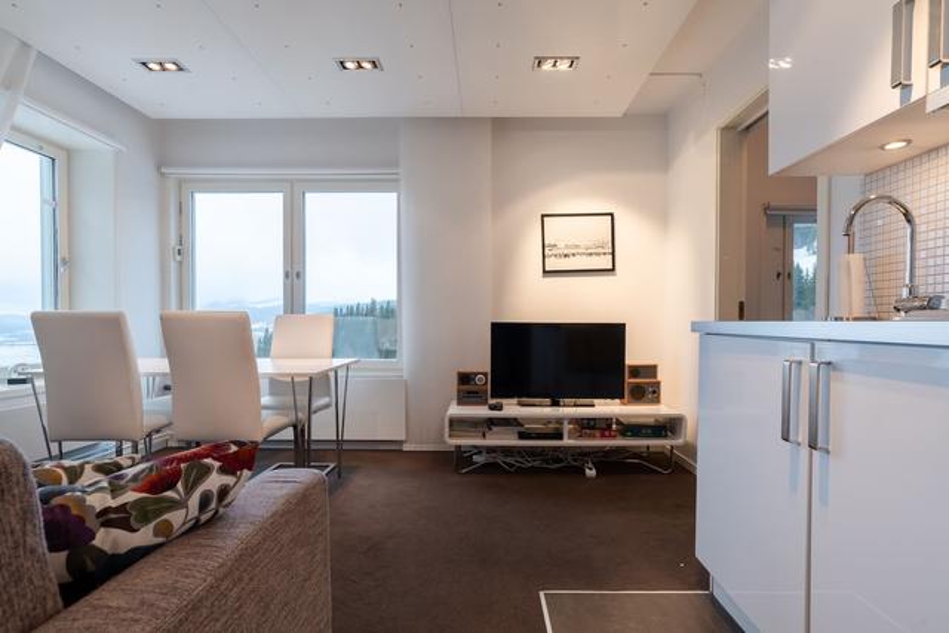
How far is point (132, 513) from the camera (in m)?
0.652
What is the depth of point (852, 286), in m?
1.481
